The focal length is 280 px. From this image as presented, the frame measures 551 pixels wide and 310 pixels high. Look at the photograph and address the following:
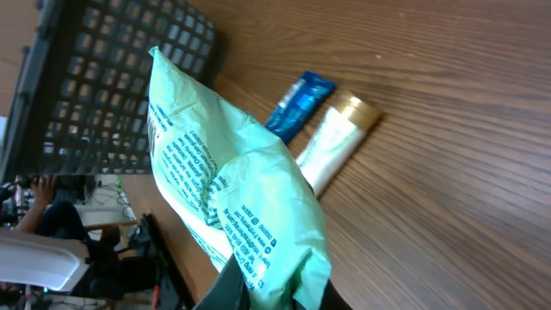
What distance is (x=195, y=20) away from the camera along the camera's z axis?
506mm

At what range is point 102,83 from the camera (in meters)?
0.45

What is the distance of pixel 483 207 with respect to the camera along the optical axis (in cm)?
24.3

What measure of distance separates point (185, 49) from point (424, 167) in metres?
0.44

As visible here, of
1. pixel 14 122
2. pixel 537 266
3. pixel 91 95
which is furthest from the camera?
pixel 91 95

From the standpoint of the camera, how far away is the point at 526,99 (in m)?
0.24

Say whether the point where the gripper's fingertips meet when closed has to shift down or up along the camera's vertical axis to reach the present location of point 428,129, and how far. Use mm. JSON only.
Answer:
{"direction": "up", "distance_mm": 60}

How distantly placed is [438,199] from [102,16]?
48.7 centimetres

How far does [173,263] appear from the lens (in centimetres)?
55.7

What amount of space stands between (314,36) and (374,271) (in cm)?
32.7

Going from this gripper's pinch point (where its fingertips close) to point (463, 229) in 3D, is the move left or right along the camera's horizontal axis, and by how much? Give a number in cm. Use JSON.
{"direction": "right", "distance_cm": 17.2}

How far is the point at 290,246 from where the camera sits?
7.5 cm

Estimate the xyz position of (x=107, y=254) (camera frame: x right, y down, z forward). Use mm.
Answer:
(-279, 170, 466)

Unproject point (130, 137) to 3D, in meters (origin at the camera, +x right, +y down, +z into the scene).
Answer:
(-0.273, -0.031, 0.532)

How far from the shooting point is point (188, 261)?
1.734 feet

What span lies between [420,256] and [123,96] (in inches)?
19.55

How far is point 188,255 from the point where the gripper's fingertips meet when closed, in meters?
0.49

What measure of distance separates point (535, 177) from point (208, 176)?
268 mm

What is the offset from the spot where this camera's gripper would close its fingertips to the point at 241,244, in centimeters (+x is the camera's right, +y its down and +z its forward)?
(-0.9, -1.0, -1.7)

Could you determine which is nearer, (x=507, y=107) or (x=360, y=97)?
(x=507, y=107)

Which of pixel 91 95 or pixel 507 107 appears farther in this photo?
pixel 91 95

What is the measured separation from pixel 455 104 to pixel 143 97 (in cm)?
47.9

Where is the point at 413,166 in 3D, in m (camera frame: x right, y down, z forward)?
(0.146, 0.013, 0.288)

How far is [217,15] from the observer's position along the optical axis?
0.63 m

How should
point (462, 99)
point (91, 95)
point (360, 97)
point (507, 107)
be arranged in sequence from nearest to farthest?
point (507, 107) < point (462, 99) < point (360, 97) < point (91, 95)

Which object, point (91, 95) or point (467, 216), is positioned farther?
point (91, 95)

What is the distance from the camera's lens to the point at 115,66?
1.470ft
